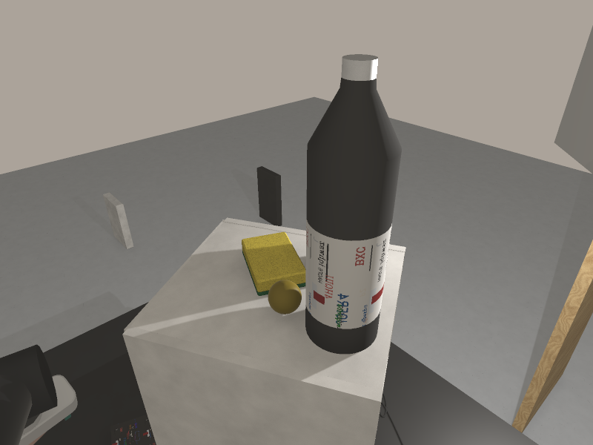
What's the range from the camera to the ball at <285, 297>?
Answer:
Around 506 millimeters.
Along the viewing direction, how far away is the bottle at <350, 211>?
Answer:
That's 379 millimeters.
Which would the camera see as farther away: the sponge at <272, 261> or the spot at <16, 330>?
Answer:
Looks like the spot at <16, 330>.
